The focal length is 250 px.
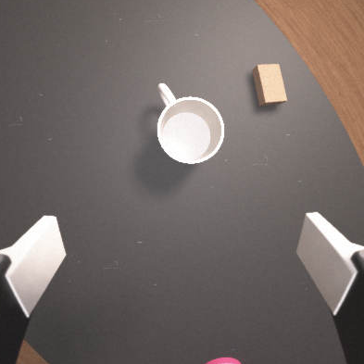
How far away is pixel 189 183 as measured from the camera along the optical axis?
0.373 meters

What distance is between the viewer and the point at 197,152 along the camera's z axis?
1.199ft

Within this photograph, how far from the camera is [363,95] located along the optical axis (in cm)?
125.9

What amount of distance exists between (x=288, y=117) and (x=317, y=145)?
0.071 m

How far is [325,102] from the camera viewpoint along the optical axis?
37.1cm

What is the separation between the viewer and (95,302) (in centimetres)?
38.6

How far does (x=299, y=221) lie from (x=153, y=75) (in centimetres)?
33.7

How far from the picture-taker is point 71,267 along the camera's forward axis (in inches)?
14.88

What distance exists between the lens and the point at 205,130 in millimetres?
363

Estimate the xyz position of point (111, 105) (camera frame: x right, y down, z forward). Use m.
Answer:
(-0.107, -0.115, 0.357)

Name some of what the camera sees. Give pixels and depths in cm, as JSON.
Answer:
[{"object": "box", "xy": [268, 84], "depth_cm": 33.8}, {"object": "mug", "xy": [189, 128], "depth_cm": 36.2}]

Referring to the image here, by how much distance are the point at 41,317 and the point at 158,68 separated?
50.7 centimetres

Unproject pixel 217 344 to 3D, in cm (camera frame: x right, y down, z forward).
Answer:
(7.0, 31.4, 40.5)

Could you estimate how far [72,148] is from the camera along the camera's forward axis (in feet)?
1.181
